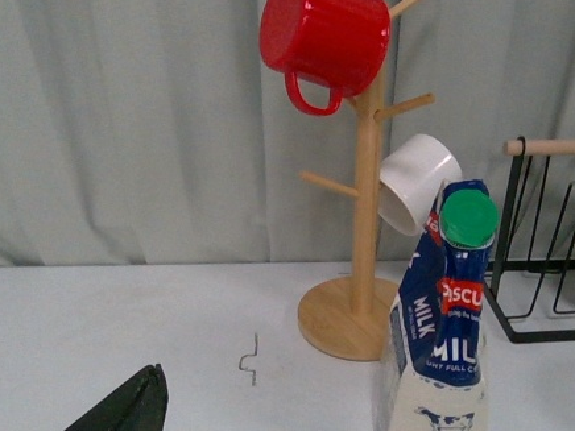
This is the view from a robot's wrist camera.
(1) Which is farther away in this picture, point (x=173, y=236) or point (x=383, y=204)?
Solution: point (x=173, y=236)
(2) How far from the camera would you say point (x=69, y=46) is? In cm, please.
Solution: 49.5
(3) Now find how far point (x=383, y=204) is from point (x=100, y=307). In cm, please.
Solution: 31.4
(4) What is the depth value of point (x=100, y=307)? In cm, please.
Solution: 56.3
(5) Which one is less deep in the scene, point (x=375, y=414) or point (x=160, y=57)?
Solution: point (x=375, y=414)
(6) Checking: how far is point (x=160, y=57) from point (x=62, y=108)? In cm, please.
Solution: 11.2
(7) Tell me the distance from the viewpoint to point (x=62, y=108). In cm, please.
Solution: 51.8
